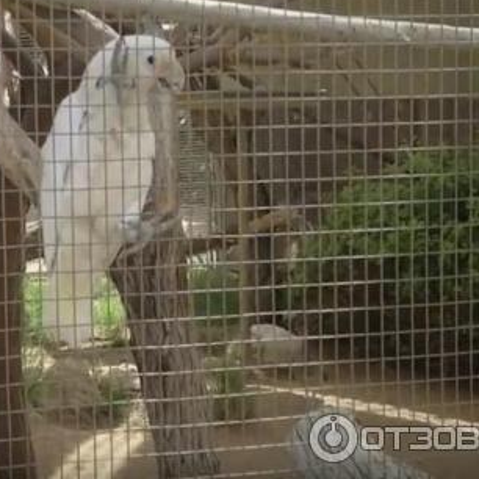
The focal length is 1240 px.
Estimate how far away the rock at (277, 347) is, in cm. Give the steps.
Edges: (249, 342), (305, 342)
True size ≈ 23.6 cm
Size in pixels = 305 − 249 = 56 px
Depth = focal length × true size ÷ size in pixels = 1240 × 23.6 ÷ 56 = 522.6 cm
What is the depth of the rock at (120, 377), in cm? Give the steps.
Edges: (93, 374), (139, 374)
True size ≈ 19.0 cm
Size in pixels = 139 − 93 = 46 px
Depth = focal length × true size ÷ size in pixels = 1240 × 19.0 ÷ 46 = 512.2 cm
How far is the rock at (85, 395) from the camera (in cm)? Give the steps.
Edges: (36, 384), (134, 398)
True size ≈ 39.6 cm
Size in pixels = √((134 − 36)² + (398 − 384)²) = 99 px
Depth = focal length × true size ÷ size in pixels = 1240 × 39.6 ÷ 99 = 496.0 cm
